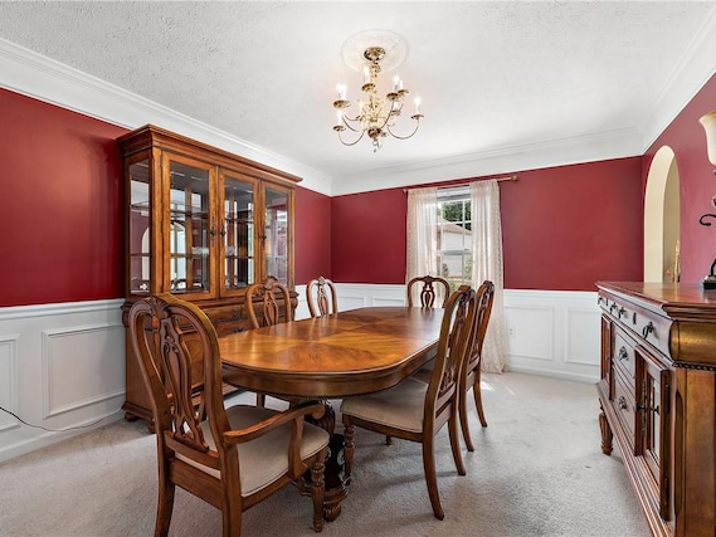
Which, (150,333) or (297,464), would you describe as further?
(150,333)

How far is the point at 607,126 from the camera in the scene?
3266 millimetres

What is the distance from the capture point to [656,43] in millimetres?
2051

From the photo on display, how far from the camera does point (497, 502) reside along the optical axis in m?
1.71

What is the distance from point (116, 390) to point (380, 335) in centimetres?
205

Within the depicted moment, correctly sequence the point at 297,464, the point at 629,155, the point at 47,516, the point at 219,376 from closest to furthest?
the point at 219,376
the point at 297,464
the point at 47,516
the point at 629,155

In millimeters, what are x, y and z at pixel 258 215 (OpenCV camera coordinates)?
(-926, -491, 3288)

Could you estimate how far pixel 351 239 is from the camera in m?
4.97

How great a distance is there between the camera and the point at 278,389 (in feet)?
4.43

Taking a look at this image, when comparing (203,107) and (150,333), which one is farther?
(203,107)

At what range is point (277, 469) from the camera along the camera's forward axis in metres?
1.25

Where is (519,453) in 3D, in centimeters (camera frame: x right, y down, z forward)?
(97, 111, 217)

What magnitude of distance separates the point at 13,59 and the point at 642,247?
496 centimetres

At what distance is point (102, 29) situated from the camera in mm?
1882

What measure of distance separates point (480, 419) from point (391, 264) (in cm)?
246

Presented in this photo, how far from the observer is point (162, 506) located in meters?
1.32

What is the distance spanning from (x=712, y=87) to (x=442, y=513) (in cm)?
263

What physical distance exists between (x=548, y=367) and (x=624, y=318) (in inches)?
99.7

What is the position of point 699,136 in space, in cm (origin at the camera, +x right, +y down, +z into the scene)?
(202, -78, 217)

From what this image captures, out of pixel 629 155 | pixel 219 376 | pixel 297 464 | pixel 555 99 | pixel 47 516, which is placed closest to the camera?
pixel 219 376

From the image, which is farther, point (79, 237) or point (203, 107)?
point (203, 107)

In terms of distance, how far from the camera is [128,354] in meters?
2.59

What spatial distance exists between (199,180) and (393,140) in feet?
6.17
